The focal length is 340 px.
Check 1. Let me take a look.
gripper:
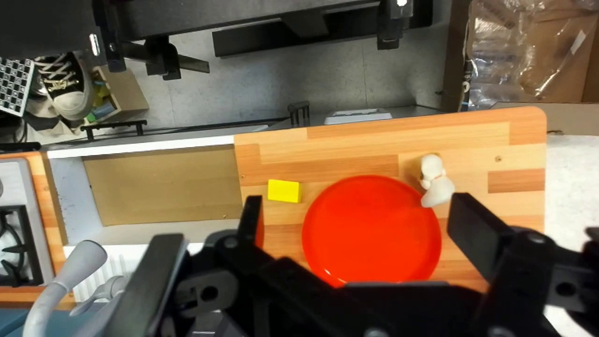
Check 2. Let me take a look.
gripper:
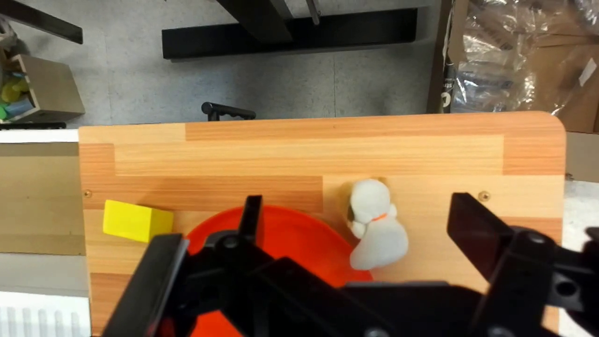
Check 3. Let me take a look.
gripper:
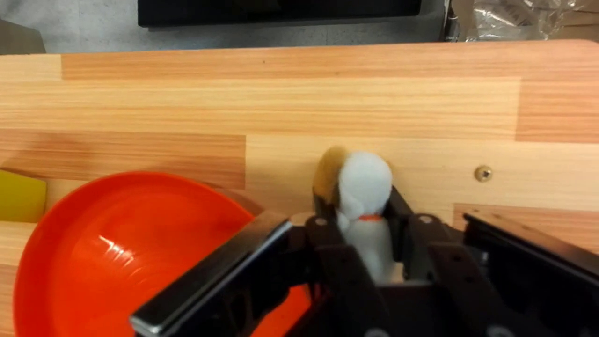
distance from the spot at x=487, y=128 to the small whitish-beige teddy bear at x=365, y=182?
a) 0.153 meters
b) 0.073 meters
b
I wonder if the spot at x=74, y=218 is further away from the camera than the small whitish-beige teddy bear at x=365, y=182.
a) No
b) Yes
b
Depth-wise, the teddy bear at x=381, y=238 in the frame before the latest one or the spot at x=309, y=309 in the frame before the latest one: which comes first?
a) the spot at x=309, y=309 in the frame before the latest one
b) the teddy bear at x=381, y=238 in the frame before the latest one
a
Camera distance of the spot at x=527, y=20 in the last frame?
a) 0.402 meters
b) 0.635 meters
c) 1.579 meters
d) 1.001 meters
b
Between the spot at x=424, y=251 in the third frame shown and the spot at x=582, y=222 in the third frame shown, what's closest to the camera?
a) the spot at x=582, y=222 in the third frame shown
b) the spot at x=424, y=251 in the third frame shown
b
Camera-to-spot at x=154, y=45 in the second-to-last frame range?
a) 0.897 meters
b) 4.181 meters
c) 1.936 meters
a
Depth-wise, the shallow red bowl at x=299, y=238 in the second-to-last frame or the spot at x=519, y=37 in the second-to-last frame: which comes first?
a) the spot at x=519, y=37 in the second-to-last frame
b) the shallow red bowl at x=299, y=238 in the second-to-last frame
b
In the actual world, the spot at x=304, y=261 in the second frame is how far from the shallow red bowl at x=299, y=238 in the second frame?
0.020 meters
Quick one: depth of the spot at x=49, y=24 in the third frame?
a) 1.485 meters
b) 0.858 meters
b
